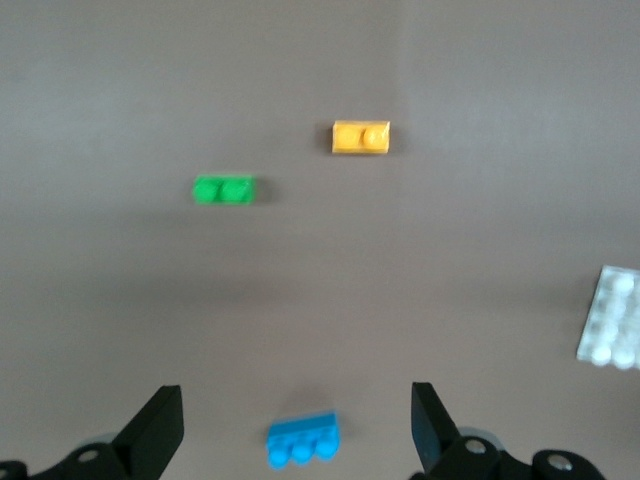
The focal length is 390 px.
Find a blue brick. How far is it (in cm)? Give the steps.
Position in the image: (303, 442)
Endpoints: (266, 447), (339, 434)
Size in the image = √((339 - 266)² + (447 - 434)²) = 74 px
Physical size ≈ 9.9 cm
Distance from the camera = focal length × physical size / size in the image = 390 × 9.9 / 74 = 52.2 cm
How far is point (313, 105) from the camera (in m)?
0.464
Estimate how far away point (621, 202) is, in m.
0.482
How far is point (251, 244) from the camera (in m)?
0.498
